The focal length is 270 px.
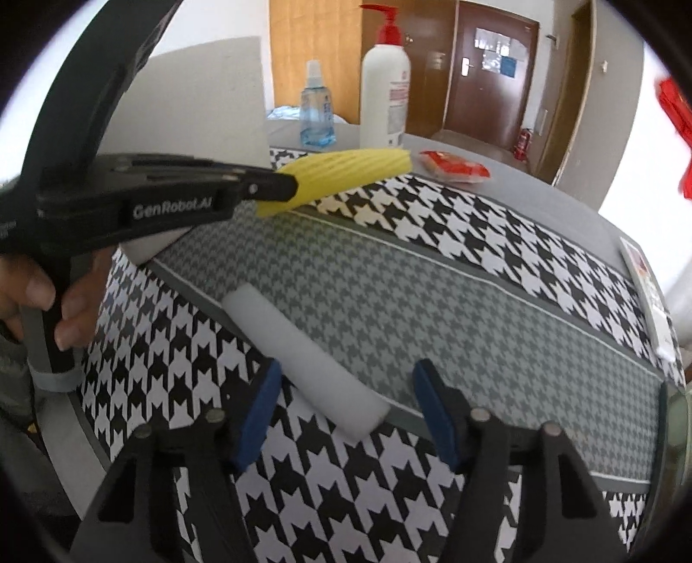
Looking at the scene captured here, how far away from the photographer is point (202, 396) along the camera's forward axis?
0.115m

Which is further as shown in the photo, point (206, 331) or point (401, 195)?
point (401, 195)

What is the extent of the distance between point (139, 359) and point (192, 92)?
0.599 ft

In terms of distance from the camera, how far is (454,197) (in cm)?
23.7

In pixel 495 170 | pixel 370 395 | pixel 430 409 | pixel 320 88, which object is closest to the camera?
pixel 430 409

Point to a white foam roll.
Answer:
(303, 347)

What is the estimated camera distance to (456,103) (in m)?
2.573

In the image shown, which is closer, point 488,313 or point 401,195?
point 488,313

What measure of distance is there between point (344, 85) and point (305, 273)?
4.523 ft

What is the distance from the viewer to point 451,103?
2613 millimetres

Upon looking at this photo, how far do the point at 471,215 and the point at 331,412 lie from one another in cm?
20.5

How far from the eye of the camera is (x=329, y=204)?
0.726ft

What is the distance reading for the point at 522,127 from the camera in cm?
231.1

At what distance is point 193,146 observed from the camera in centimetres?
14.9

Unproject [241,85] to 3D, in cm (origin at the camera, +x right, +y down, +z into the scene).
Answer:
(-8.3, -16.6, 14.9)

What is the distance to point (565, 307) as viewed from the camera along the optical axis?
0.152 meters

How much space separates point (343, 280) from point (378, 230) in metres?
0.059

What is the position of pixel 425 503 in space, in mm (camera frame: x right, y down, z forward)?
(34, 90, 85)
